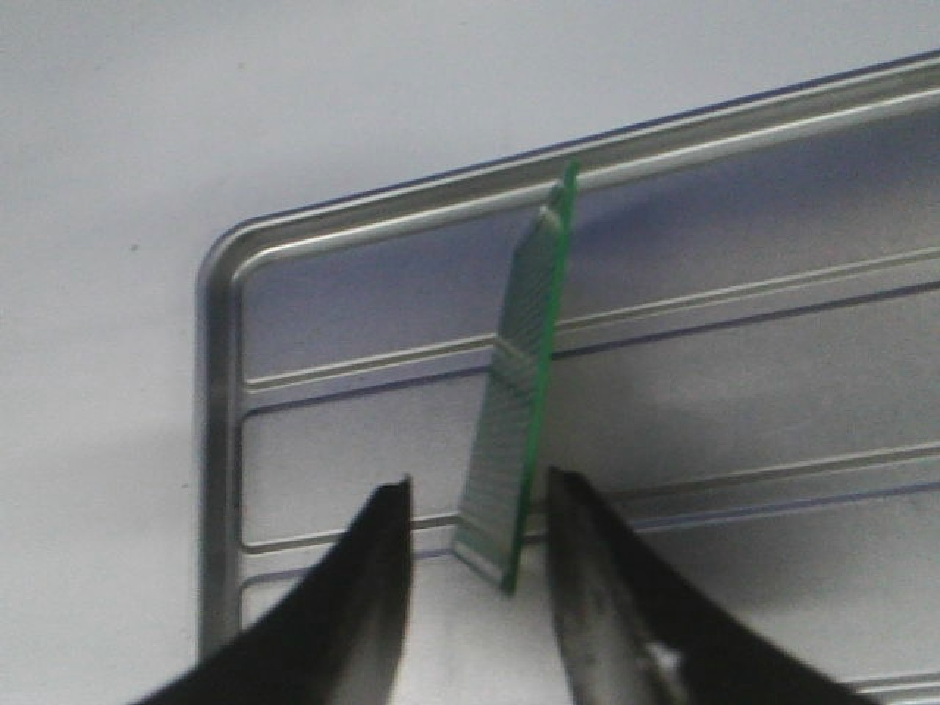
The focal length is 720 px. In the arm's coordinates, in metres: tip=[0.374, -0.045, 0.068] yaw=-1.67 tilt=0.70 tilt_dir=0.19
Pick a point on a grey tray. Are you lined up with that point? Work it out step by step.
Grey tray: at (745, 373)
Going straight down, the gripper lands at: (509, 538)
Gap right in the image ≈ 0.050 m
Gap up in the image ≈ 0.038 m
Image right, in the arm's axes = (cos(yaw), sin(yaw)) = (cos(-1.67), sin(-1.67)) = (-0.099, -0.995)
Image up, in the arm's axes = (-sin(yaw), cos(yaw)) = (0.995, -0.099)
Move = gap right × image right + gap up × image up = 0.050 × (-0.099, -0.995) + 0.038 × (0.995, -0.099) = (0.033, -0.054) m
New position = tip + move = (0.374, -0.045) + (0.033, -0.054) = (0.407, -0.099) m
Length of the move = √(0.033² + (-0.054)²) = 0.063 m
Lined up (within 0.02 m)? 0.063 ≥ 0.02, so no
